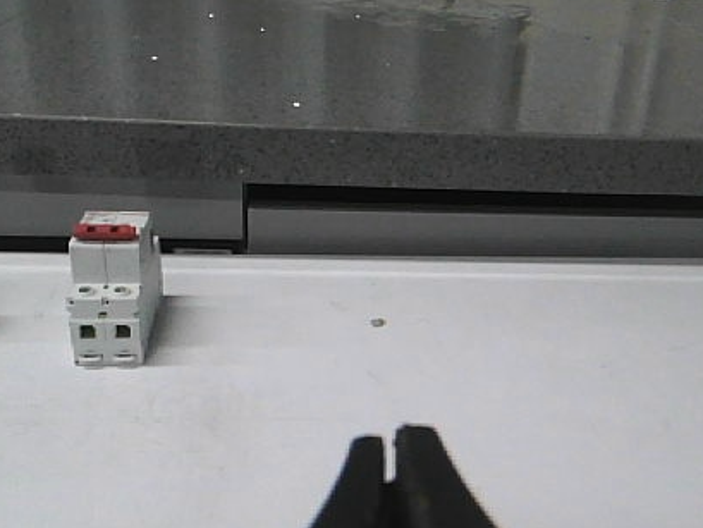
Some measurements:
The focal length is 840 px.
viewer distance to the spot at x=554, y=138	22.8in.
range to the spot at x=645, y=372	19.5in.
the spot at x=152, y=164 camera range	22.8in.
the spot at x=387, y=207 z-depth	24.6in.
the spot at x=387, y=272 camera depth	24.0in.
the spot at x=391, y=243 distance from lens	25.1in.
the spot at x=478, y=215 distance from lens	24.7in.
